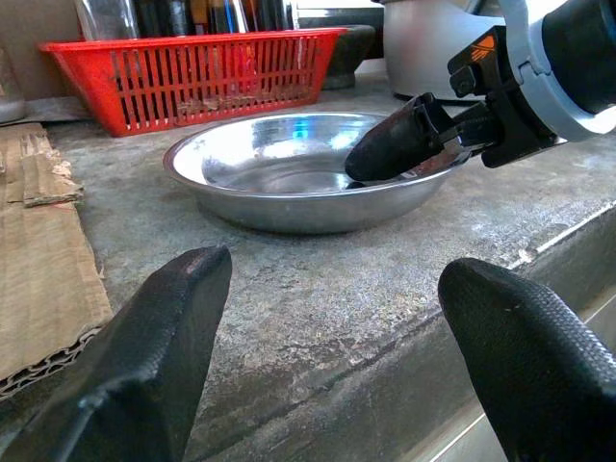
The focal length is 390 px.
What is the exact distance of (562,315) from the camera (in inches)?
2.65

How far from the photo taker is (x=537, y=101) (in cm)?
15.7

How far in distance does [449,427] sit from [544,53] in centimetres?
16.9

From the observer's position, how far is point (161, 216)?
20.9cm

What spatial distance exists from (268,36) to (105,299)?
0.351m

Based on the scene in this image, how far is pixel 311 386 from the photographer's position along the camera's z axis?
4.45 inches

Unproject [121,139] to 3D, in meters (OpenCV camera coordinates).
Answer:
(-0.179, -0.086, 0.366)

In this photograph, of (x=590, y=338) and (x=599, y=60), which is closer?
(x=590, y=338)

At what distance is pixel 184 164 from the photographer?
0.691 ft

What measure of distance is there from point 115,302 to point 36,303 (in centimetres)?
2.4

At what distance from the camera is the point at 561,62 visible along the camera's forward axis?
149mm

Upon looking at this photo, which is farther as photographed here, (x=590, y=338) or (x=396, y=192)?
(x=396, y=192)

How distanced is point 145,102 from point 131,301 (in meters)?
0.354

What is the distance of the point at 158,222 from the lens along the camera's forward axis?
202 millimetres

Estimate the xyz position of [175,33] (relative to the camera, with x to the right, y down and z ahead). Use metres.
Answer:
(-0.141, -0.203, 0.400)

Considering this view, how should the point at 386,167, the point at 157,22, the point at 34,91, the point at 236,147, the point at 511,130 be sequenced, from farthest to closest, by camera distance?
the point at 34,91 → the point at 157,22 → the point at 236,147 → the point at 386,167 → the point at 511,130

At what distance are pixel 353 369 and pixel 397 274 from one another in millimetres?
48

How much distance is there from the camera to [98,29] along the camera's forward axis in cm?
35.7

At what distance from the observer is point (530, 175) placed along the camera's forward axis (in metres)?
0.251

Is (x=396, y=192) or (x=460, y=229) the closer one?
(x=396, y=192)

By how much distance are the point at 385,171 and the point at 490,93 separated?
0.067 meters

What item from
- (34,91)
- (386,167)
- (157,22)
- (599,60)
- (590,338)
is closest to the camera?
(590,338)

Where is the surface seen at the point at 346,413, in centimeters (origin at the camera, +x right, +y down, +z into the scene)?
(1.1, 5.7, 12.1)
